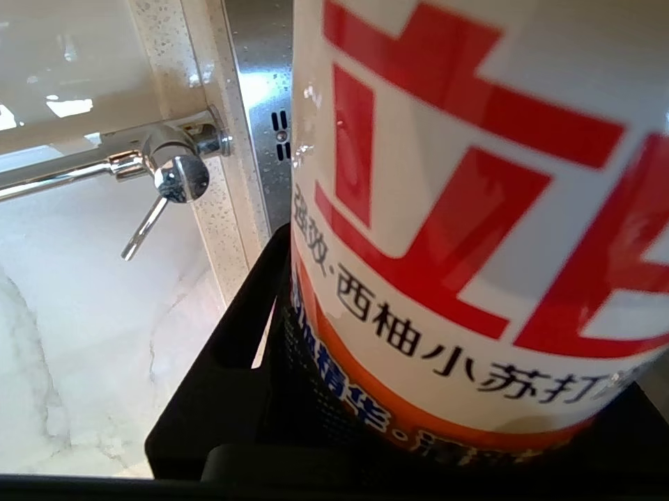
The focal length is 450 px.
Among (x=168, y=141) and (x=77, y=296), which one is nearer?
(x=168, y=141)

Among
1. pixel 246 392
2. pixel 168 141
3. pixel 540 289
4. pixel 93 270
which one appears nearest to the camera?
pixel 540 289

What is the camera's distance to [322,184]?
0.184 ft

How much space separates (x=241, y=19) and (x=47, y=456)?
2.243 ft

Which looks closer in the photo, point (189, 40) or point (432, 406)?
point (432, 406)

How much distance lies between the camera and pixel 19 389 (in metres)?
0.597

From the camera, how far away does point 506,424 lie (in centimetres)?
6.0

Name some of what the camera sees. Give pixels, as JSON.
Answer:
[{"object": "bottle", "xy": [496, 173]}]

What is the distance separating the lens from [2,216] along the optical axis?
0.473 m

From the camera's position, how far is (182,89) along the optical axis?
1.533ft

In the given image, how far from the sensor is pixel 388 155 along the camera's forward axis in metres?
0.047

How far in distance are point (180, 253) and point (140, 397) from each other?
26.7cm

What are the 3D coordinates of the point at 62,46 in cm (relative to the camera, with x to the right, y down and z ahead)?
(-24.2, -18.2, 41.2)

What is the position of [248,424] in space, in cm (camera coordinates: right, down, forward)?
(-1.3, 2.7, 7.1)

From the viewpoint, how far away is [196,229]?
0.579 meters

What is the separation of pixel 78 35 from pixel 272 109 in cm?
18.3

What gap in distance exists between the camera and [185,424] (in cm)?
7.1

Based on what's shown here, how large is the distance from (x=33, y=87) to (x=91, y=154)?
0.265ft
